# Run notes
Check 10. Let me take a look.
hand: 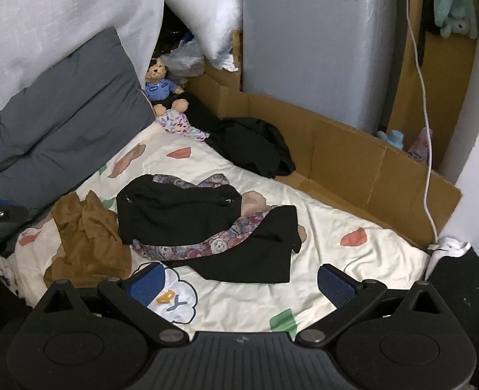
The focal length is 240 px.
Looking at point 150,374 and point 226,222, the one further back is point 226,222.
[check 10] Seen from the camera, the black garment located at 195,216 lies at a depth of 541 millimetres.
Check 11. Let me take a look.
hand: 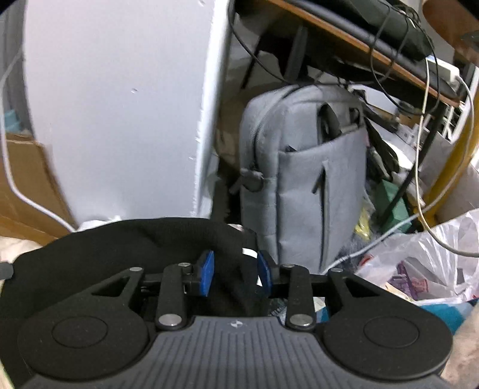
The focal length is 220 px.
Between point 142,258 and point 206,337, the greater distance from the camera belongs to point 142,258.
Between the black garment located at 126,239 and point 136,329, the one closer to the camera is point 136,329.
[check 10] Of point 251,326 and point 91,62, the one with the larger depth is point 91,62.
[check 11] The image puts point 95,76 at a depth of 154 millimetres.
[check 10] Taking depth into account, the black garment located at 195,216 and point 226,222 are 74 millimetres apart.
